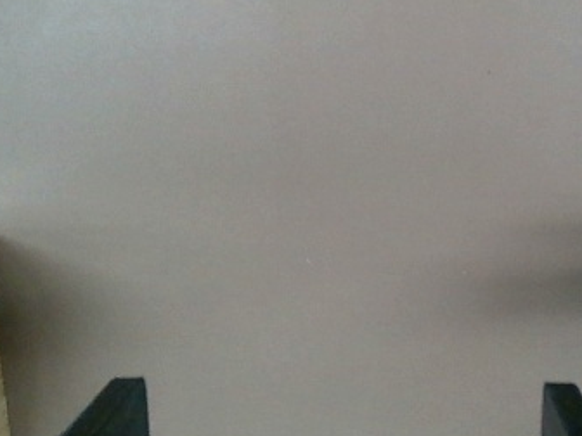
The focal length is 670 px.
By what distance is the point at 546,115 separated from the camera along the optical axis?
1.727ft

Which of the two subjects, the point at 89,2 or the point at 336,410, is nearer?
the point at 89,2

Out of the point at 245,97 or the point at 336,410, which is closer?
the point at 245,97

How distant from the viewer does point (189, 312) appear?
61.3 cm

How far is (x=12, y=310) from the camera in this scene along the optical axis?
2.088 ft

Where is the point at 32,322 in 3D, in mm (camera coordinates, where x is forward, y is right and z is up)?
(636, -223, -89)

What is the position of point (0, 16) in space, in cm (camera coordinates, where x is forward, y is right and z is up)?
(57.7, -23.6, 16.7)

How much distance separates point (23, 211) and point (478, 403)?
0.429 metres

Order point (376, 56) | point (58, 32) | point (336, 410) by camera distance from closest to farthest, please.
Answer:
point (376, 56), point (58, 32), point (336, 410)

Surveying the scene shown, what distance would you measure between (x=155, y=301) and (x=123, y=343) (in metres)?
0.048

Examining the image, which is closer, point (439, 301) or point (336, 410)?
point (439, 301)

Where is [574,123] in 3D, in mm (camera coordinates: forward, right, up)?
(525, 234, 77)

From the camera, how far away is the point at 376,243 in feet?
1.881

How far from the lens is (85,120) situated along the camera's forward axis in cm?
58.6

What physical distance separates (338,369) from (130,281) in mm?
196

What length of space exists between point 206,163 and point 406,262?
0.188m

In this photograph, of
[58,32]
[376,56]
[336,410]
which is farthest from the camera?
[336,410]

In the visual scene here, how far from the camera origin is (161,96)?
1.876ft

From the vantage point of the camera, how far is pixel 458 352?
58.5 cm

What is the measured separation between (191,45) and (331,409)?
33.8 cm

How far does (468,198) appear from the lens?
0.553 m

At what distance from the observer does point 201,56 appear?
22.01 inches

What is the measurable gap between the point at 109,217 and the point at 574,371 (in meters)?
0.424
